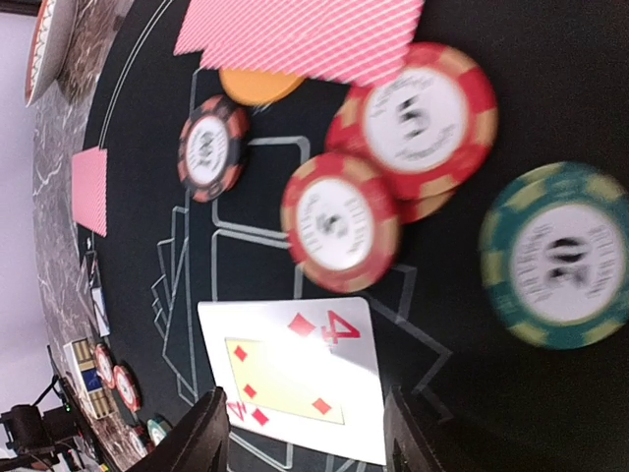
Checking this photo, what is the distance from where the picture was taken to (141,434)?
223mm

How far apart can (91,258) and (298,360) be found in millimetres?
210

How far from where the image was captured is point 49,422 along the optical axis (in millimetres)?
415

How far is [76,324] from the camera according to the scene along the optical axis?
13.14 inches

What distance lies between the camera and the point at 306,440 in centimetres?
11.9

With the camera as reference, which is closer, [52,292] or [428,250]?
[428,250]

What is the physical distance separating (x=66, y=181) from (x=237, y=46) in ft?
0.97

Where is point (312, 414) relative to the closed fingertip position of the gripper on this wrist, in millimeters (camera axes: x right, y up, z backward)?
(2, -15, -21)

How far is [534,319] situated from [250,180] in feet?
0.33

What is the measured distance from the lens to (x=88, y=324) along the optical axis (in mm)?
291

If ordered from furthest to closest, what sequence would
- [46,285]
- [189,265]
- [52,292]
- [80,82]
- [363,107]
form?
[46,285], [52,292], [80,82], [189,265], [363,107]

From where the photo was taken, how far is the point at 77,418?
436 millimetres

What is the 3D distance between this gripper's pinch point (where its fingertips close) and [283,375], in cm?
2.9

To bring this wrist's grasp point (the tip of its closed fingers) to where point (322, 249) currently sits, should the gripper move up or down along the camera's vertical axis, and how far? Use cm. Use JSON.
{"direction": "up", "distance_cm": 4.8}

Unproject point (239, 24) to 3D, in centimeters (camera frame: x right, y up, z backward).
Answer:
(-2.6, 8.3, -11.2)

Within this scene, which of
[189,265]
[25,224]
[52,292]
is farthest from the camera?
[25,224]

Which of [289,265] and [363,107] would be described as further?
[289,265]

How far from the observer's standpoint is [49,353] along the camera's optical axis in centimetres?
57.8

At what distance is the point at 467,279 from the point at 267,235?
6.9 centimetres

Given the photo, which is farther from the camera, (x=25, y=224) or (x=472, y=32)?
(x=25, y=224)

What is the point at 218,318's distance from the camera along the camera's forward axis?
0.14 metres

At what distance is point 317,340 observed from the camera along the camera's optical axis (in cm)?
11.0

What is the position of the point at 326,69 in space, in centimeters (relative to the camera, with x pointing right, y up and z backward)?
(0.6, 4.8, -8.9)

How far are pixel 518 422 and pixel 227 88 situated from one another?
148 millimetres

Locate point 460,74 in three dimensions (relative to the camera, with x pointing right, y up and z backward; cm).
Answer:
(3.7, 3.8, -6.8)

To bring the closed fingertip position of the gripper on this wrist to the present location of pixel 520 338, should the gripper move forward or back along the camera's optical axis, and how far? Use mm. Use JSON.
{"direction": "back", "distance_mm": 23}

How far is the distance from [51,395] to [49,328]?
24.7cm
